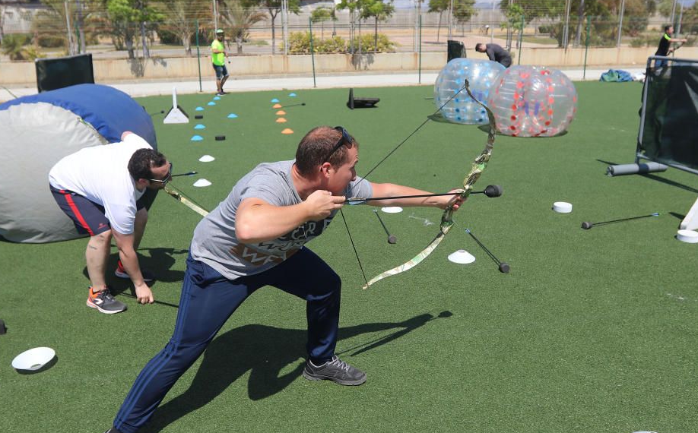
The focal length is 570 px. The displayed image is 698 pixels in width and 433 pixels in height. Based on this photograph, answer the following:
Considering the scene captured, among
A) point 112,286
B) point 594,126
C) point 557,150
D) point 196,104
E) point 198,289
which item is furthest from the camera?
point 196,104

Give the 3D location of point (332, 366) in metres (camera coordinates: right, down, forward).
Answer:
(-0.11, 0.96, 3.65)

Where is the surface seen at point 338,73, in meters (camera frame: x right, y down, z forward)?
(-0.47, -6.48, 25.68)

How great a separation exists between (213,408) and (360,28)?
25231mm

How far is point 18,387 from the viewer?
367 cm

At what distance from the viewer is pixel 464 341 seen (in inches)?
163

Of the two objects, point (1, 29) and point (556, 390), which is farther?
point (1, 29)

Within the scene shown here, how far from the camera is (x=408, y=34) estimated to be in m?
28.7

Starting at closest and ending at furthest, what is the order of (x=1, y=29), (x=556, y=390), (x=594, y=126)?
(x=556, y=390) < (x=594, y=126) < (x=1, y=29)

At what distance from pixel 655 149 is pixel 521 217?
10.8ft

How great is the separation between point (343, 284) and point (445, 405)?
1.85 meters

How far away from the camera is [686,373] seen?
147 inches

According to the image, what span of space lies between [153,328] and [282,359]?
113 cm

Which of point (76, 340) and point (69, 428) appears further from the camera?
point (76, 340)

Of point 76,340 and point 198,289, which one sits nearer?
point 198,289

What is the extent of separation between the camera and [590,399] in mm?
3492

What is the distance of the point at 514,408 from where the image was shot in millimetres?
3417

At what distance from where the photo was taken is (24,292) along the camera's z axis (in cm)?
496

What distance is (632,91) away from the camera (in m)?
18.3

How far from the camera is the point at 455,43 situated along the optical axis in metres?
18.3

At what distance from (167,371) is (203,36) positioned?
26.6 meters

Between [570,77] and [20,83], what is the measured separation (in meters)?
22.6

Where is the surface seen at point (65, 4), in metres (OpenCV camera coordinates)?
(-11.47, -8.58, 22.85)
